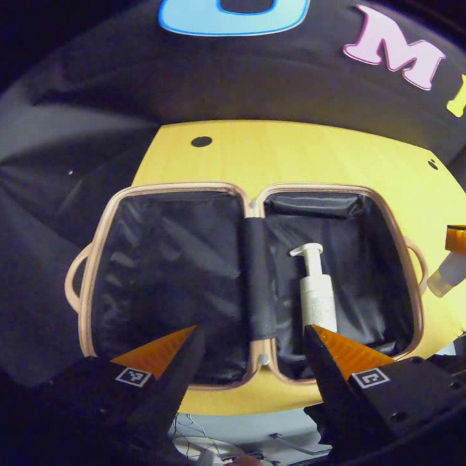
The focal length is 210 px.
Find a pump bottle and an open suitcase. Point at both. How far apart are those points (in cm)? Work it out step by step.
Pump bottle: pixel (317, 291), depth ≈ 23.8 cm
Open suitcase: pixel (105, 222), depth ≈ 24.9 cm
Offset in the image plane ≈ 31.5 cm
Depth offset = 24.9 - 23.8 = 1.1 cm
Total distance = √(offset in the image plane² + depth offset²) = √(31.5² + 1.1²) = 31.5 cm
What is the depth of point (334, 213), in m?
0.314
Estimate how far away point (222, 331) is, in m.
0.205
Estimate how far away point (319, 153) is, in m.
0.456
